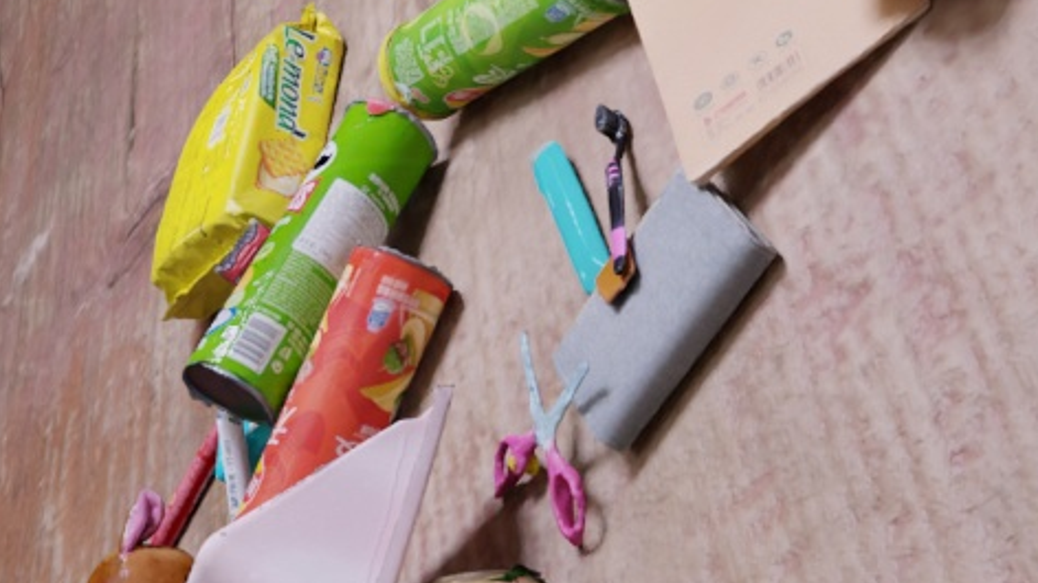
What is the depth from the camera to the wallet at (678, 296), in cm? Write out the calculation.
Edge pixels: (740, 209), (580, 420)
Real span parallel to the image plane ≈ 13.7 cm
Span in pixels = √((740 − 580)² + (420 − 209)²) = 265 px
Focal length ≈ 2020 px
Depth = focal length × real span ÷ span in pixels = 2020 × 13.7 ÷ 265 = 104.4 cm
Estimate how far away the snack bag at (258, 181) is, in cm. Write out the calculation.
Edge pixels: (339, 31), (165, 314)
Real span parallel to the image plane ≈ 26.7 cm
Span in pixels = √((339 − 165)² + (314 − 31)²) = 332 px
Depth = focal length × real span ÷ span in pixels = 2020 × 26.7 ÷ 332 = 162.5 cm
